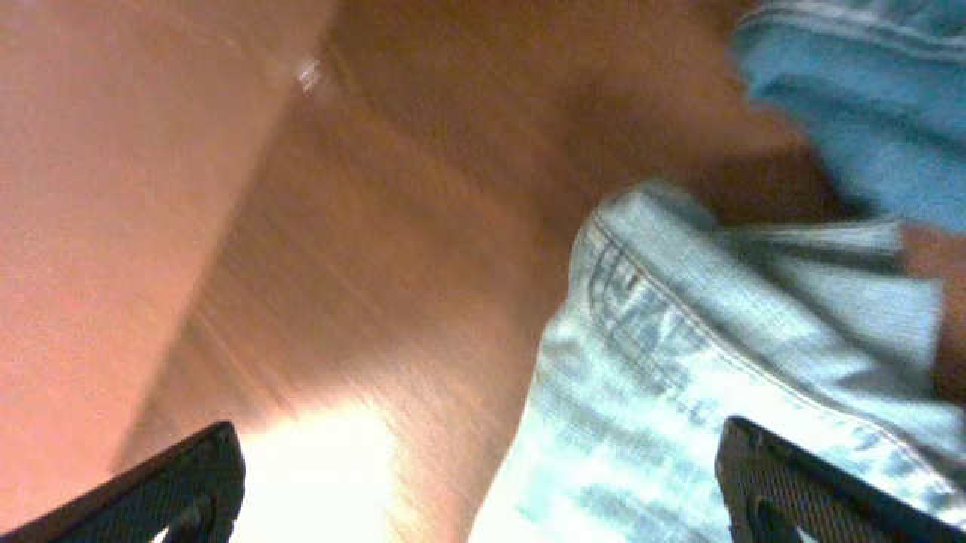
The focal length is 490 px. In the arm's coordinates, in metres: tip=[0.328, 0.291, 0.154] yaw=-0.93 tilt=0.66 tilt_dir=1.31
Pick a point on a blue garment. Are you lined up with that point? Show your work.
Blue garment: at (856, 61)
Spot straight below the gripper: (605, 367)
Offset right in the image ≈ 0.086 m
Offset up in the image ≈ 0.113 m
Image right, in the arm's axes = (cos(yaw), sin(yaw)) = (cos(-0.93), sin(-0.93)) = (0.598, -0.802)
Image up, in the arm's axes = (-sin(yaw), cos(yaw)) = (0.802, 0.598)
Move = offset right × image right + offset up × image up = 0.086 × (0.598, -0.802) + 0.113 × (0.802, 0.598) = (0.142, -0.001) m
New position = tip + move = (0.328, 0.291) + (0.142, -0.001) = (0.470, 0.290) m
Length of the move = √(0.142² + (-0.001)²) = 0.142 m
Lined up (within 0.02 m)? 0.142 ≥ 0.02, so no
